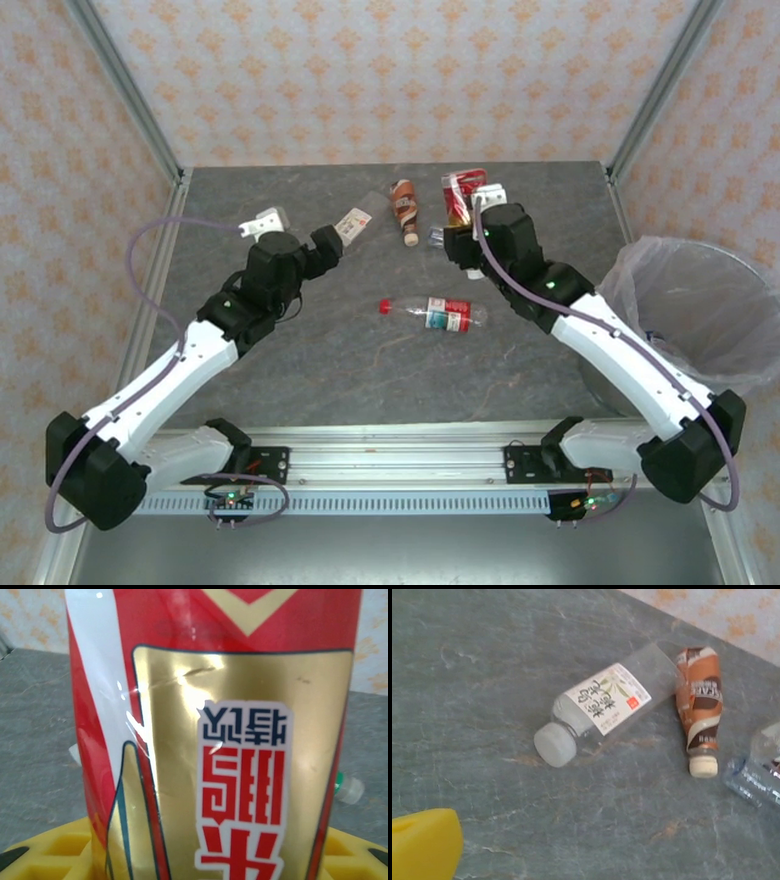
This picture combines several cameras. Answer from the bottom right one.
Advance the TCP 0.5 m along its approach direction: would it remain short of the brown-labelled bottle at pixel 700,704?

no

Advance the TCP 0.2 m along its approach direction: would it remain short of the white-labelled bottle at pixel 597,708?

yes

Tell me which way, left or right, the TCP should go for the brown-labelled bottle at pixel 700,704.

right

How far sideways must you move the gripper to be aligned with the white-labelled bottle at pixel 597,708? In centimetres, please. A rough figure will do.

left: 4 cm

